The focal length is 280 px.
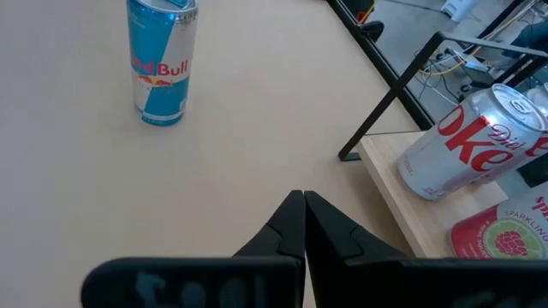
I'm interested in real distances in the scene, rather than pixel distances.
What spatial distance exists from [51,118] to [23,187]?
78 mm

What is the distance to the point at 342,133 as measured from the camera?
40.3cm

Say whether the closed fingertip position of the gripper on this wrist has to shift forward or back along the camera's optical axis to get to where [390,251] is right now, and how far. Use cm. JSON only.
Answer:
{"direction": "back", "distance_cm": 4.7}

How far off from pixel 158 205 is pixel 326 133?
0.24 meters

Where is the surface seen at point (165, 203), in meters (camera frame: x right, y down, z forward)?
(-0.101, 0.043, 0.249)

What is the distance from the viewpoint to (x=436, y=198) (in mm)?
307

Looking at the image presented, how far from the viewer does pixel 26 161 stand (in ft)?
0.76

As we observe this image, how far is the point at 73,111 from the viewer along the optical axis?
10.78 inches

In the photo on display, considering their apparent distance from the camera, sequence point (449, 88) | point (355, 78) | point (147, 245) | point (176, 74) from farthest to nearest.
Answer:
point (449, 88), point (355, 78), point (176, 74), point (147, 245)

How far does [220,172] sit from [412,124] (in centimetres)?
36.4

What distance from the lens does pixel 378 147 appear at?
1.123 feet

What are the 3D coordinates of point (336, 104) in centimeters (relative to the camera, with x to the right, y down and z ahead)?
(9.3, -8.0, 44.0)

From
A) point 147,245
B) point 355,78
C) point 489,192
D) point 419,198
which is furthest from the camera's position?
point 355,78

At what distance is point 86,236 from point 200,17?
380 millimetres

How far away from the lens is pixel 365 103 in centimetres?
47.1

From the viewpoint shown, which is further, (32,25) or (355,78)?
(355,78)

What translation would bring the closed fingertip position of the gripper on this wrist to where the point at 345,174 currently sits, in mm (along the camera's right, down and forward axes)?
(75, 6, 246)

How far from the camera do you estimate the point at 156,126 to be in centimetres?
29.8

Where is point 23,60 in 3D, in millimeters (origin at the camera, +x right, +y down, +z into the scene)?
(-269, -101, 291)

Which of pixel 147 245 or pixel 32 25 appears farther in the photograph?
pixel 32 25

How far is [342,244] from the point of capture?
0.07 metres

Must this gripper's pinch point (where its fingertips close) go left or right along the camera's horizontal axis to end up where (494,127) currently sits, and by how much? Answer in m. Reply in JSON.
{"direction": "right", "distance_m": 0.171}

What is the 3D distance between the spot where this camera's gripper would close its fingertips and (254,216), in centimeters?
17.3

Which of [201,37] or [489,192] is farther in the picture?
[201,37]

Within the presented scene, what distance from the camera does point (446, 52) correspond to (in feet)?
10.17

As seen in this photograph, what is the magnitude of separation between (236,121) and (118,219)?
0.17 metres

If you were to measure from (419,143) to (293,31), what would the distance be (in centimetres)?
35.0
